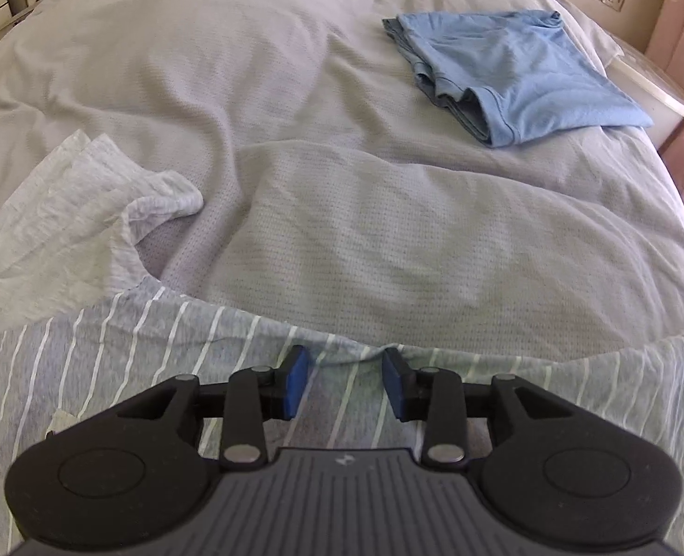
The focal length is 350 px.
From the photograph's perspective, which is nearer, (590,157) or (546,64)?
(590,157)

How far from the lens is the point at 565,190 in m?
0.200

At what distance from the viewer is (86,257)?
0.151 m

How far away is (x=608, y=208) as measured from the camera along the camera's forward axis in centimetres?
18.8

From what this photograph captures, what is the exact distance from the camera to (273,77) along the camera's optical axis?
24.2cm

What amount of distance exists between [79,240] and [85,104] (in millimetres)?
179

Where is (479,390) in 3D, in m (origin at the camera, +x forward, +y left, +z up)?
(0.088, -0.039, -0.032)

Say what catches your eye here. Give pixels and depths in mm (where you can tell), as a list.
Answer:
- crumpled white garment (57, 205): 157 mm
- white bedside table (653, 89)
- folded blue T-shirt (529, 70): 241 mm
- grey bedspread (351, 205): 178 mm

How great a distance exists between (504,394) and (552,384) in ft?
0.176

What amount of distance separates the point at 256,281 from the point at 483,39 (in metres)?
0.340

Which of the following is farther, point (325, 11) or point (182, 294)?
point (325, 11)

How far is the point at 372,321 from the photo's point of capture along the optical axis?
5.60 inches

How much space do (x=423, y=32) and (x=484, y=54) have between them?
0.244ft

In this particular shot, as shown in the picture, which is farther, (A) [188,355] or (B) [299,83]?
(B) [299,83]

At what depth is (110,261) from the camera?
0.152m

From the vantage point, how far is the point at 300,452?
62 mm

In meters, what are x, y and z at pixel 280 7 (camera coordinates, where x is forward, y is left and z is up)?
(0.251, 0.060, 0.259)

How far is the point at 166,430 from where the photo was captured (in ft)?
0.209
